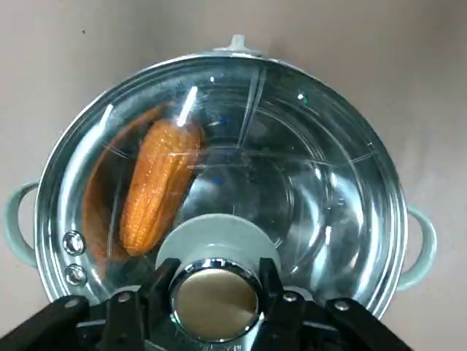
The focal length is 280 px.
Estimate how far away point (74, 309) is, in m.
0.097
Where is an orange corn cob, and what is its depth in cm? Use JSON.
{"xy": [157, 187], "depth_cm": 22.8}
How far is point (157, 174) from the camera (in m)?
0.225
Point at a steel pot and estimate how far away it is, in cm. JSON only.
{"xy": [428, 243], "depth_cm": 21.7}
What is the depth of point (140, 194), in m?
0.224
